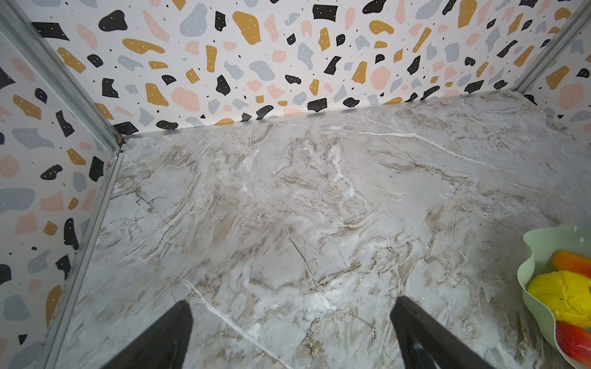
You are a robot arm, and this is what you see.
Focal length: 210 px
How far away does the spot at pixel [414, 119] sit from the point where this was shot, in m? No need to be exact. Maybe 0.55 meters.
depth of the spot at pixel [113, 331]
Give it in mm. Around 286 millimeters.
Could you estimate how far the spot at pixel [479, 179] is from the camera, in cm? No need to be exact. 44 centimeters, roughly.
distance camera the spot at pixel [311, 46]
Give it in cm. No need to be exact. The camera is 46 centimeters from the spot at pixel [311, 46].
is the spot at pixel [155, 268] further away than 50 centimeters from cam nope
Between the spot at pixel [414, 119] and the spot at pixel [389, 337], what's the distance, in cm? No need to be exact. 49 centimeters or so.
